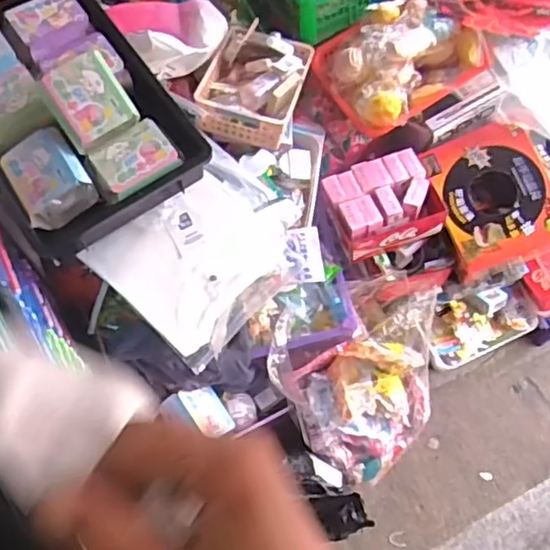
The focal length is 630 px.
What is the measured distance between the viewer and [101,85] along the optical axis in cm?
89.9

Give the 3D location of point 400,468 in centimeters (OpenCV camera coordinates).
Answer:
(27.2, 41.9, 135.7)

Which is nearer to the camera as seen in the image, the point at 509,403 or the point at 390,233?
the point at 390,233

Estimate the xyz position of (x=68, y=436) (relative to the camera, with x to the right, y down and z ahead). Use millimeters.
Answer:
(-81, 64, 244)

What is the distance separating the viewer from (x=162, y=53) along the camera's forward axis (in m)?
1.022

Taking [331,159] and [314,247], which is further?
[331,159]

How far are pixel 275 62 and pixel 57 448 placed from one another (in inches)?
40.61

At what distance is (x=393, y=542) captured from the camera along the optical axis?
1.308 meters

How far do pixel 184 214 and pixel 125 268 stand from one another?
12.1cm

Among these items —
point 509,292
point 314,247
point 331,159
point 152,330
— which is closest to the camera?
point 152,330

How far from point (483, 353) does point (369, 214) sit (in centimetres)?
48.8

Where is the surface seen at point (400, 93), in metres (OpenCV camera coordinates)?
(0.228, -0.330, 1.175)

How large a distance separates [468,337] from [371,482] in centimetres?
38.5

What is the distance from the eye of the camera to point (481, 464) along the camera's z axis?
54.31 inches

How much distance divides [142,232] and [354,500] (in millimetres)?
592

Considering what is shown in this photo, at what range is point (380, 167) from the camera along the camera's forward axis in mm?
1225

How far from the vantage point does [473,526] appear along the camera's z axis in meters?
1.333

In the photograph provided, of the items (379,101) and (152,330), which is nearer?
(152,330)

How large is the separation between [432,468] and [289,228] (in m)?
0.636

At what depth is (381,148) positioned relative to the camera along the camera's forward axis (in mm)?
1269

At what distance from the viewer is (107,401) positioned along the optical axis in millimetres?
263

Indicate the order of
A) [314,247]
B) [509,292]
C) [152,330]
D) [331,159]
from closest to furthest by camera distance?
[152,330] → [314,247] → [331,159] → [509,292]

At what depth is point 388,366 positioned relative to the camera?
1.160 m
